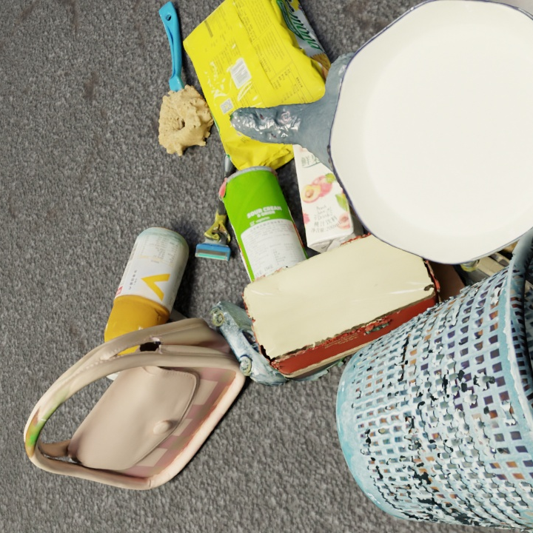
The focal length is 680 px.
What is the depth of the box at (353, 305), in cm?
62.0
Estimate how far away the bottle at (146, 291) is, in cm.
80.7
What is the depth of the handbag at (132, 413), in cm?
70.4
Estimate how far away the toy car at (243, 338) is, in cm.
74.3
